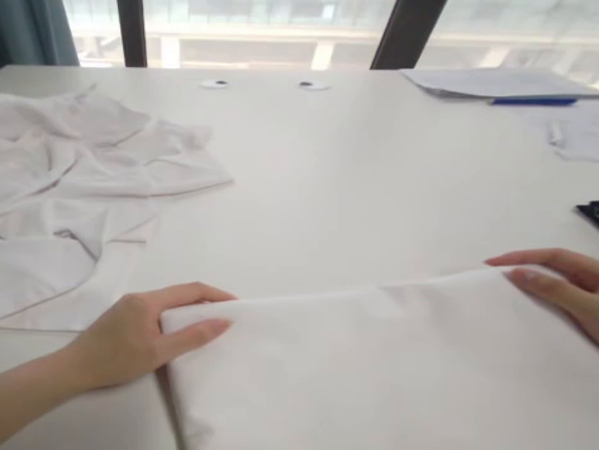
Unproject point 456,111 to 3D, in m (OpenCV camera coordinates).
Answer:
(0.244, -0.244, 0.841)

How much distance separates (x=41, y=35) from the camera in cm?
102.2

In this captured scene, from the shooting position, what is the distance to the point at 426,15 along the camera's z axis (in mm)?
1371

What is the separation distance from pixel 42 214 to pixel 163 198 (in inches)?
5.42

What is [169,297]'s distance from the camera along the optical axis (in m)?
0.247

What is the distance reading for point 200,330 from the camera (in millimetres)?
239

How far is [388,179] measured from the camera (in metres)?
0.594

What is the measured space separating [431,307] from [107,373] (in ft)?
0.787

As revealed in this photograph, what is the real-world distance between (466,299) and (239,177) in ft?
1.058

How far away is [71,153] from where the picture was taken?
458mm

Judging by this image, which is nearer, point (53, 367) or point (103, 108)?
point (53, 367)

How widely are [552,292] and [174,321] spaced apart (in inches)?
10.50

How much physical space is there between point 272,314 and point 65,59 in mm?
1261

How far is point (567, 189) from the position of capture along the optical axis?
0.630 m

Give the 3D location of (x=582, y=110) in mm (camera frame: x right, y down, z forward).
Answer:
(441, -235, 885)

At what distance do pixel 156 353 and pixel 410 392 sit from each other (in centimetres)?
16.4

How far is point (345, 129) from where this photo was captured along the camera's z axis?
720 mm

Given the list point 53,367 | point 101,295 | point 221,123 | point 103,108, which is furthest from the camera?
point 221,123

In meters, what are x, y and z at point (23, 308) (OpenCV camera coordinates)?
(-0.217, 0.085, 0.264)

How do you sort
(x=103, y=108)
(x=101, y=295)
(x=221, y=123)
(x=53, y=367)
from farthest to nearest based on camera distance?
(x=221, y=123)
(x=103, y=108)
(x=101, y=295)
(x=53, y=367)

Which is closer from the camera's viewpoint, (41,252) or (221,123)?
(41,252)

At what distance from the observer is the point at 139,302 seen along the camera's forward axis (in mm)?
232
